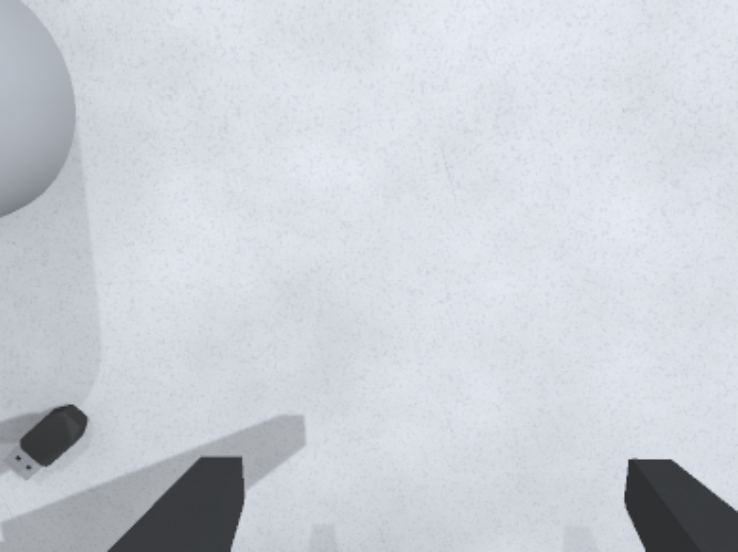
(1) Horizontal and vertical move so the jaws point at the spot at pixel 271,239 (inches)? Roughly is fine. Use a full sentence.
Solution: In the plane normal to the approach direction, the tool must move to align with the spot at pixel 271,239 by 2 in left and 1 in up.
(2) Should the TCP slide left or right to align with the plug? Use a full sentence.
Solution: To bring the tool in line with the plug, nudge it left.
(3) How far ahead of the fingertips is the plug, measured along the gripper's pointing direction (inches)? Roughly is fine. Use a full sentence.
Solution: Counting only the direction the gripper points, the plug is ahead of the jaw tips by 3 in.
